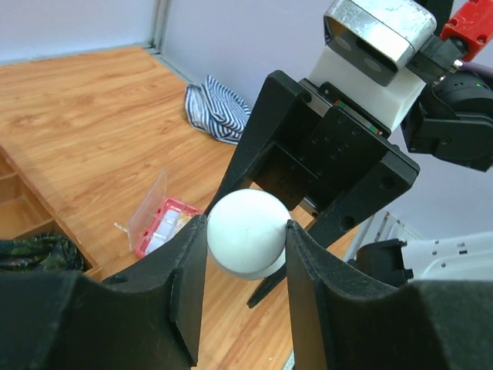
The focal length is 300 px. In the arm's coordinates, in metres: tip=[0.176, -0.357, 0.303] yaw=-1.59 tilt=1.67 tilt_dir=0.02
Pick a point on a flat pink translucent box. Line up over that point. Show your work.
Flat pink translucent box: pixel (158, 220)
Where the gripper would land: (249, 225)
Error right in the picture: about -0.053 m
Error up in the picture: about 0.197 m
Picture right, in the arm's axes = (cos(yaw), sin(yaw)) = (cos(-1.59), sin(-1.59)) = (-0.019, -1.000)
Picture up, in the arm's axes = (-sin(yaw), cos(yaw)) = (1.000, -0.019)
Move = error right * picture right + error up * picture up = -0.053 * (-0.019, -1.000) + 0.197 * (1.000, -0.019) = (0.198, 0.049) m
Goal = tip + move = (0.176, -0.357) + (0.198, 0.049) = (0.374, -0.308) m
Length of the move = sqrt(0.198^2 + 0.049^2) = 0.204 m
Already lined up (within 0.02 m)? 0.204 >= 0.02, so no
